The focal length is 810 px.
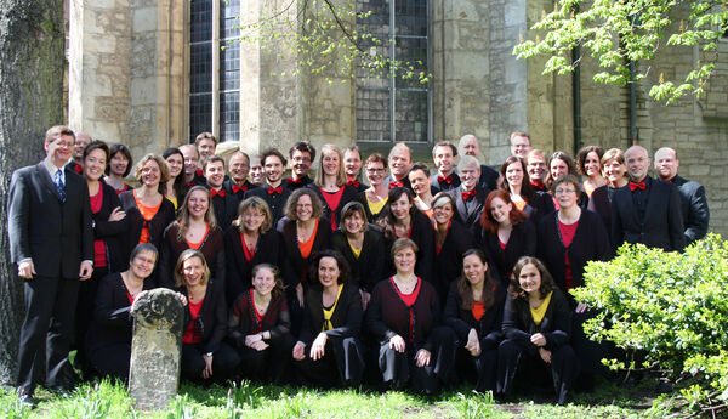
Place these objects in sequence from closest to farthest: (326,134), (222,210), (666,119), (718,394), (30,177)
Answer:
(718,394) → (30,177) → (222,210) → (326,134) → (666,119)

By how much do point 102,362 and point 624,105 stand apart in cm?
1225

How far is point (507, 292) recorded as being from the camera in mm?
7215

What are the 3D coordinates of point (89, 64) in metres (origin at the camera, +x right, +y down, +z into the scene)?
(-4.67, -2.45, 13.81)

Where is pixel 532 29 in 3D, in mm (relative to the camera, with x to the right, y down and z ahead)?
(2839, -3034, 13734)

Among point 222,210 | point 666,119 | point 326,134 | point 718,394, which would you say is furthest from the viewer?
point 666,119

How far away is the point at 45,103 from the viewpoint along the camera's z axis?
24.1ft

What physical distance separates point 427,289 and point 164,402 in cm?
251

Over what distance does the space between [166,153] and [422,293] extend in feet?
9.46

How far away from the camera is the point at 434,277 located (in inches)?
310

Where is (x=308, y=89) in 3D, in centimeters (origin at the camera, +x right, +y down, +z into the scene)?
(-89, -194, 1310)

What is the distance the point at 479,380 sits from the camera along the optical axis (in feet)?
22.9

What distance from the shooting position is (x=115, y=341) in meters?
7.00

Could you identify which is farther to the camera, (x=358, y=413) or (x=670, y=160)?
(x=670, y=160)

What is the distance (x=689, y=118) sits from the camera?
16.8 metres

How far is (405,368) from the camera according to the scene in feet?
22.8

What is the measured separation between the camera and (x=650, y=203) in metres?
7.89

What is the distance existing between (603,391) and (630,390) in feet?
0.82

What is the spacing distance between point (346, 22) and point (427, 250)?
657 cm

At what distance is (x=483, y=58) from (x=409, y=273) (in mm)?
7614

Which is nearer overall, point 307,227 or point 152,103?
point 307,227

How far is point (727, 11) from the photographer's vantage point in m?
11.6

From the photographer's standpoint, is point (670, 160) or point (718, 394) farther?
point (670, 160)
